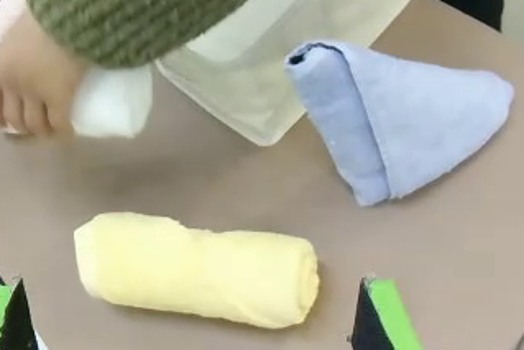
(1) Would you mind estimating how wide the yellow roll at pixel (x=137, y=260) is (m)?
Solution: about 0.077 m
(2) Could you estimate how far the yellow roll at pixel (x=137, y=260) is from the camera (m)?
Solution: about 0.541 m
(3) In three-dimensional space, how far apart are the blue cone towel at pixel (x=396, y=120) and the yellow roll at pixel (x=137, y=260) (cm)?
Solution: about 26.4 cm
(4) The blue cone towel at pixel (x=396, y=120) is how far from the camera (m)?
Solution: about 0.482 m
